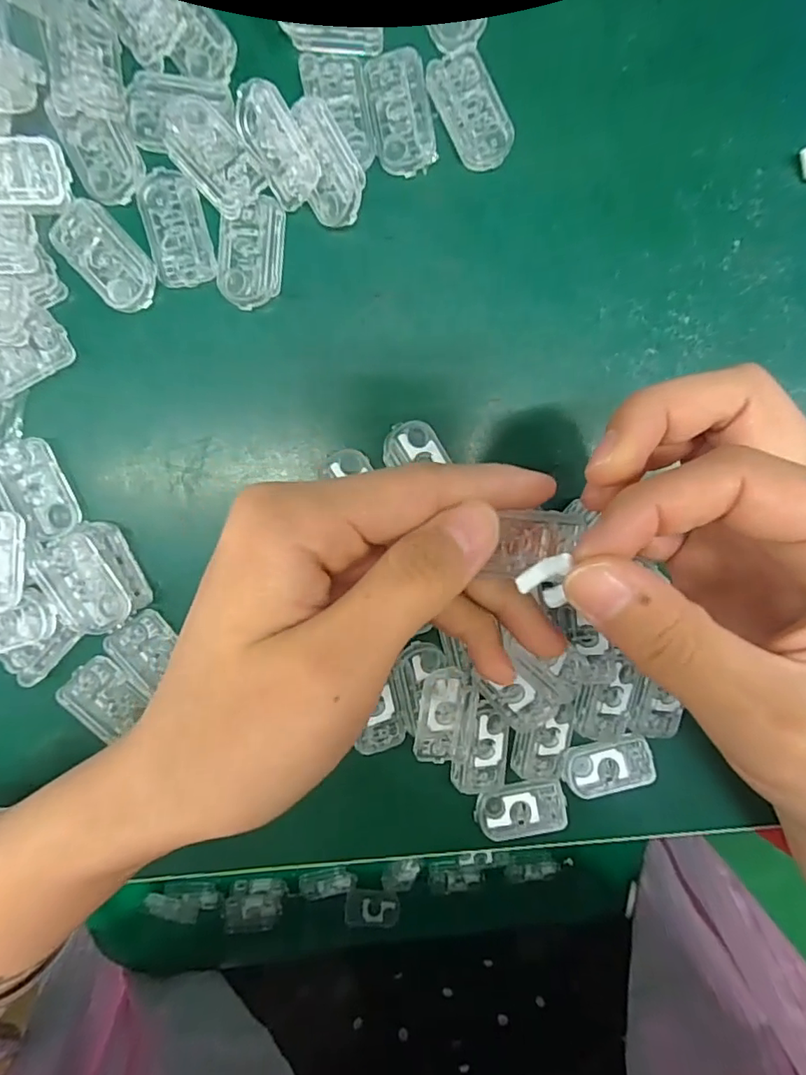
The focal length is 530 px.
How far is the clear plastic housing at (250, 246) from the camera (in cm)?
18.9
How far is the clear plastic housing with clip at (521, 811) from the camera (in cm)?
21.9
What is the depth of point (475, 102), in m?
0.185
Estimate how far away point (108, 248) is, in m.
0.182
